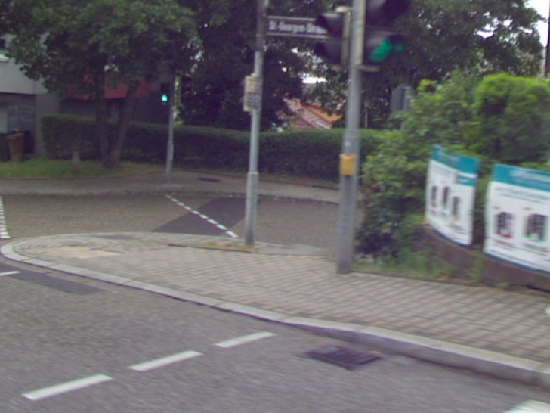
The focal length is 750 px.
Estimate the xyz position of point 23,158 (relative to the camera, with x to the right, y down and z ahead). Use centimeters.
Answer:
(-864, -163, 2634)

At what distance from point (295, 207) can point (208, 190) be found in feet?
9.34

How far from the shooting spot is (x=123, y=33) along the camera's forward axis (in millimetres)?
17840

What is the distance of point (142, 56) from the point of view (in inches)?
722

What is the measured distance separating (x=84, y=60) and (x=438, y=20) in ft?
49.1

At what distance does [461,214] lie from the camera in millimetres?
7188

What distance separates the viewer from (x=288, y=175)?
23.5 m

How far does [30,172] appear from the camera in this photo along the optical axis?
974 inches

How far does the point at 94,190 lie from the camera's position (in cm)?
2169

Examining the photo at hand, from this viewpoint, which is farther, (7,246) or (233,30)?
(233,30)

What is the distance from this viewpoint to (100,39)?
18127 mm

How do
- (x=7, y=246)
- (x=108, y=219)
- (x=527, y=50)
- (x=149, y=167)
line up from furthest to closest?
1. (x=527, y=50)
2. (x=149, y=167)
3. (x=108, y=219)
4. (x=7, y=246)

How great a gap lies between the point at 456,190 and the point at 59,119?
23.1 metres

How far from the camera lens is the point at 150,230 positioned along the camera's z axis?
15240 millimetres

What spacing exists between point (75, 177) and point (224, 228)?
8128 mm

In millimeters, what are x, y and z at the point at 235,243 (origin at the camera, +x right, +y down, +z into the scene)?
(-732, 660, 14438)

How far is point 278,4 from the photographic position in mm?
18576

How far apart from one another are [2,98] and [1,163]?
2.46 m

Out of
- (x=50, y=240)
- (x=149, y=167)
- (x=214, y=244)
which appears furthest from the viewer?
(x=149, y=167)

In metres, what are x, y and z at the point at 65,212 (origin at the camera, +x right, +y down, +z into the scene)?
(-4.74, 0.12, 17.49)

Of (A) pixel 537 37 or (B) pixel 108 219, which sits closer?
(B) pixel 108 219

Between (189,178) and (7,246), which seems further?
(189,178)

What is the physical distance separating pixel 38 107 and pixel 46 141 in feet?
4.76
